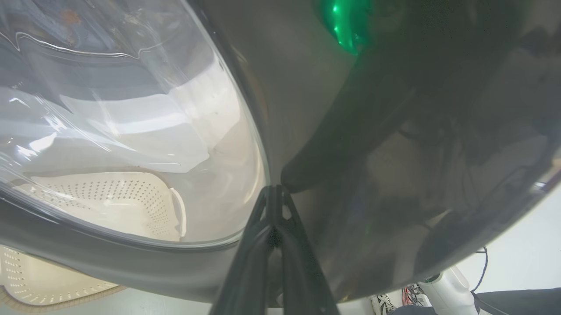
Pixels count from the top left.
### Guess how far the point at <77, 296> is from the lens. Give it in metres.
0.337 metres

